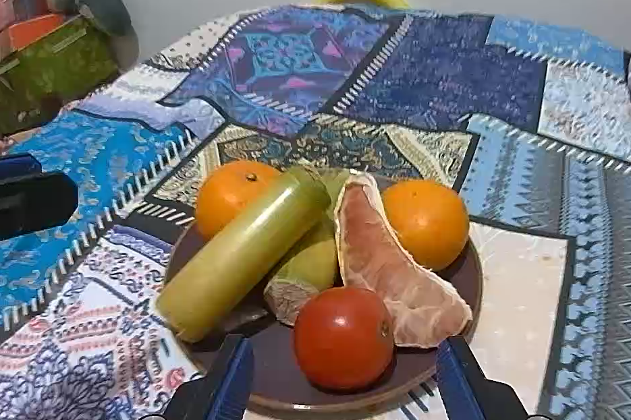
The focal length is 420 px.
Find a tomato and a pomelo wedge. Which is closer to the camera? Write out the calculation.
Tomato: at (345, 344), depth ≈ 18.1 cm
Pomelo wedge: at (427, 311), depth ≈ 20.4 cm
Compare the depths: 18.1 < 20.4
Closer: tomato
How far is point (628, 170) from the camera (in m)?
0.324
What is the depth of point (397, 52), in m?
0.485
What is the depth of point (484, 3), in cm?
106.5
